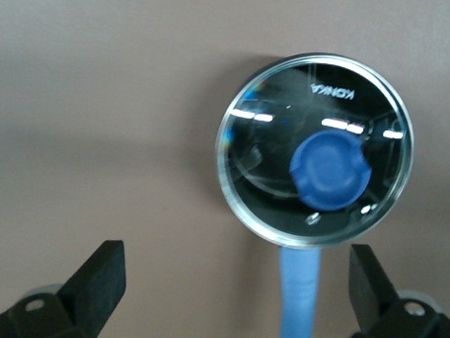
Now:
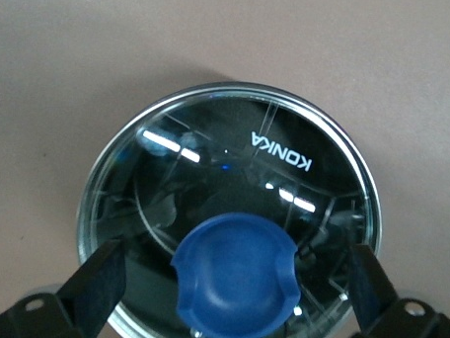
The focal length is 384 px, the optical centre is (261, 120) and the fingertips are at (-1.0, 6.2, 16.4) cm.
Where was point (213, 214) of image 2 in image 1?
[304, 139]
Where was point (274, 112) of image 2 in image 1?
[315, 69]
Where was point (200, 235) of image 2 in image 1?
[302, 151]
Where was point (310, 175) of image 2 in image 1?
[353, 106]
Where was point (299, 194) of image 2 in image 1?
[350, 121]
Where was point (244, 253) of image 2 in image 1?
[330, 155]
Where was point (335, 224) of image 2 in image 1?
[377, 139]
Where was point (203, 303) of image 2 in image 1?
[315, 191]
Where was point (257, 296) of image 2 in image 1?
[344, 178]
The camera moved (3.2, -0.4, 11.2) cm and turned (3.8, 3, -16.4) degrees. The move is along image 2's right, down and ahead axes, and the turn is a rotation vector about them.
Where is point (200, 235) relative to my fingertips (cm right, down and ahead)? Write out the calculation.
In image 1: (302, 151)
Lens distortion: small
Without the rotation = (302, 151) rotated by (-3.8, -3, 16.4) degrees = (268, 184)
Parallax in x = 268 - 200 = 68 px
Pixels from centre = 268 - 261 = 7 px
Depth = (focal length * move right - pixels from centre * move ahead) / parallax = (384 * 3.2 - 7 * 11.2) / 68 = (1228.8 - 78.4) / 68 = 1150.4 / 68 = 16.9 cm
Right of the camera = (x - centre x) * depth / focal length = (200 - 261) * 16.9 / 384 = -2.7 cm
Down from the camera = (y - centre y) * depth / focal length = (235 - 120) * 16.9 / 384 = 5.1 cm
From the fingertips = (right, down, depth) - fingertips = (-2.7, 5.1, 16.9) - (-1.0, 6.2, 16.4) = (-1.7, -1.1, 0.5) cm
Is that point where the fingertips would close? maybe
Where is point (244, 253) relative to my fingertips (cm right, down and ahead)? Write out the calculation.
In image 1: (330, 155)
Lens distortion: small
Without the rotation = (330, 155) rotated by (-3.8, -3, 16.4) degrees = (294, 196)
Parallax in y = 196 - 253 = -57 px
Pixels from centre = 196 - 120 = 76 px
Depth = (focal length * move down - pixels from centre * move ahead) / parallax = (384 * (-0.4) - 76 * 11.2) / (-57) = (-153.6 - 851.2) / (-57) = -1004.8 / (-57) = 17.6 cm
Right of the camera = (x - centre x) * depth / focal length = (244 - 261) * 17.6 / 384 = -0.8 cm
Down from the camera = (y - centre y) * depth / focal length = (253 - 120) * 17.6 / 384 = 6.1 cm
From the fingertips = (right, down, depth) - fingertips = (-0.8, 6.1, 17.6) - (-1.0, 6.2, 16.4) = (0.2, -0.1, 1.2) cm
Is that point where the fingertips would close? maybe
